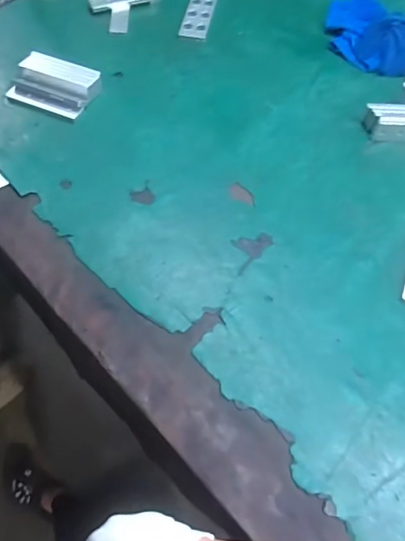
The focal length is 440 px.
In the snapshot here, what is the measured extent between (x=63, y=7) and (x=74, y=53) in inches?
6.13

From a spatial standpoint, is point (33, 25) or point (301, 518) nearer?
point (301, 518)

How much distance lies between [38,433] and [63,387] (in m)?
0.17

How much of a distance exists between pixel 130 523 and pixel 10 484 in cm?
91.0

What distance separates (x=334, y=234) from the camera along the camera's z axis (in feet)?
2.30

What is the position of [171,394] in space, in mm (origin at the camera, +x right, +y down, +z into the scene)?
(-41, 158, 554)

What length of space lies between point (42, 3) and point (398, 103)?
0.78 m

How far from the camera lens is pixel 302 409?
22.27 inches

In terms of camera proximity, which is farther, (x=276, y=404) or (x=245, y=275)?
(x=245, y=275)

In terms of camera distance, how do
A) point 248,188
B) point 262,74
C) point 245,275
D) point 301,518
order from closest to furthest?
point 301,518 → point 245,275 → point 248,188 → point 262,74

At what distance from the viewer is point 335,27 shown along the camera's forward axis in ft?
3.08

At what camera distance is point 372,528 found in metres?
0.50

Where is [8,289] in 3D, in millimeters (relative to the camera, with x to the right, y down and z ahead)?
(-585, 57, 1249)

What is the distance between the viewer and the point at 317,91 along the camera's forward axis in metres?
0.85

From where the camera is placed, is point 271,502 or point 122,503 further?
point 122,503

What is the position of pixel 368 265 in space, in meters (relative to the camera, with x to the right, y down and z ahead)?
(0.238, -0.007, 0.676)

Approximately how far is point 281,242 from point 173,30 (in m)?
0.56

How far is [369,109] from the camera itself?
0.81m

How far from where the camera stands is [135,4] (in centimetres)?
95.7

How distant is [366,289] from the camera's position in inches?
25.76

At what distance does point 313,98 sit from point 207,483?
68.2 cm

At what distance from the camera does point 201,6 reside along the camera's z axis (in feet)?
3.17

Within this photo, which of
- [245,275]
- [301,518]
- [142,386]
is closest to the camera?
[301,518]
